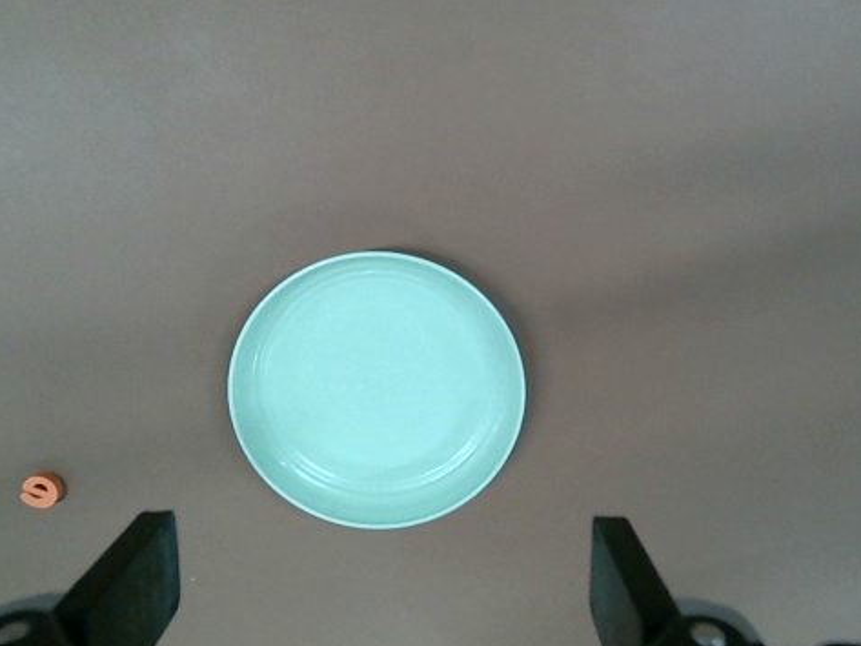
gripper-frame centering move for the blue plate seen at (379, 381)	2.7 cm left / 5.1 cm down
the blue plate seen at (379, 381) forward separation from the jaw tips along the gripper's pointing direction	32.3 cm
